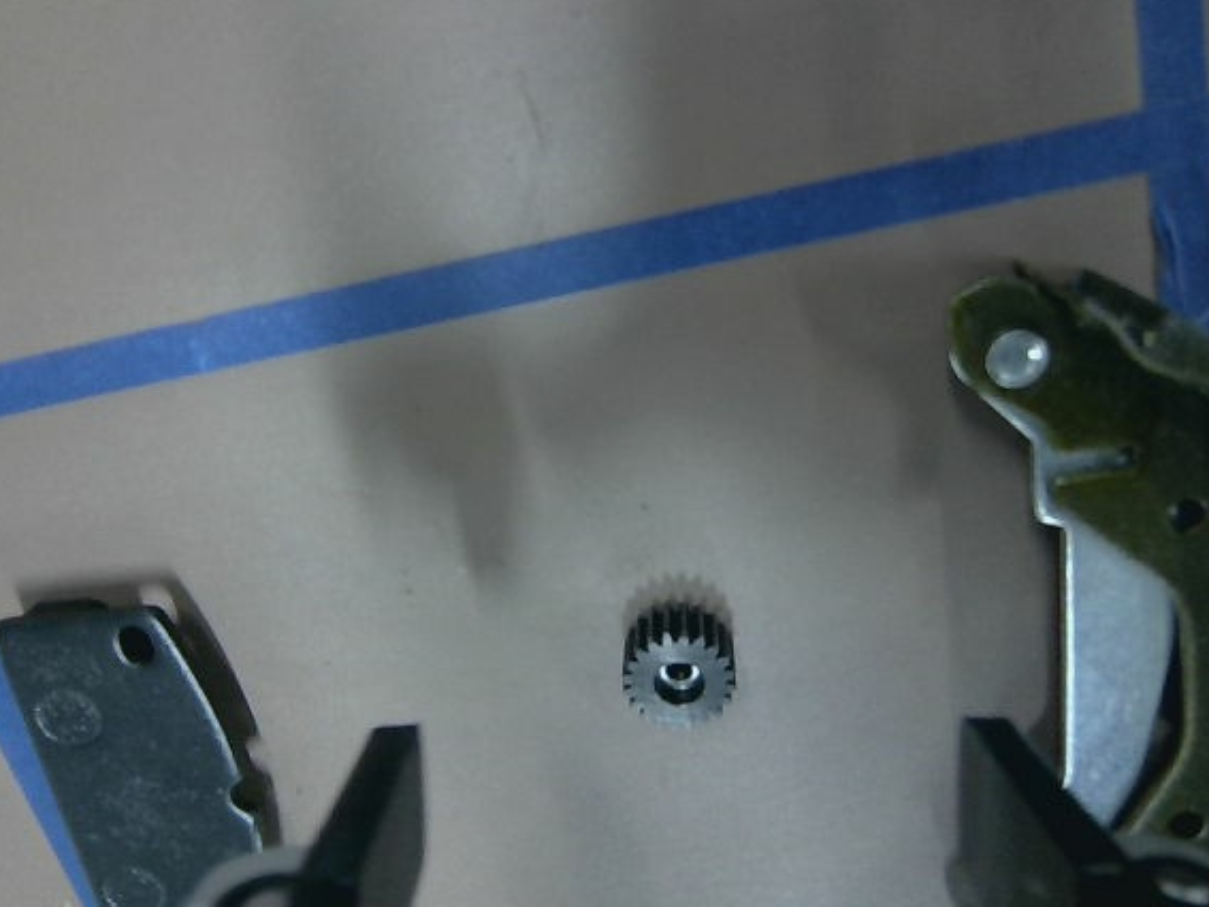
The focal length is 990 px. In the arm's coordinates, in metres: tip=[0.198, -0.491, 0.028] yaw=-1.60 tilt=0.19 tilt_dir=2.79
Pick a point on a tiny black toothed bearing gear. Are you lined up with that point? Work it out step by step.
Tiny black toothed bearing gear: at (676, 660)
Spot straight below the gripper: (684, 664)
Offset right in the image ≈ -0.002 m
Offset up in the image ≈ 0.001 m
Image right, in the arm's axes = (cos(yaw), sin(yaw)) = (cos(-1.60), sin(-1.60)) = (-0.029, -1.000)
Image up, in the arm's axes = (-sin(yaw), cos(yaw)) = (1.000, -0.029)
Move = offset right × image right + offset up × image up = -0.002 × (-0.029, -1.000) + 0.001 × (1.000, -0.029) = (0.001, 0.002) m
Target = tip + move = (0.198, -0.491) + (0.001, 0.002) = (0.199, -0.489) m
Length of the move = √(0.001² + 0.002²) = 0.002 m
Lined up (within 0.02 m)? 0.002 < 0.02, so yes
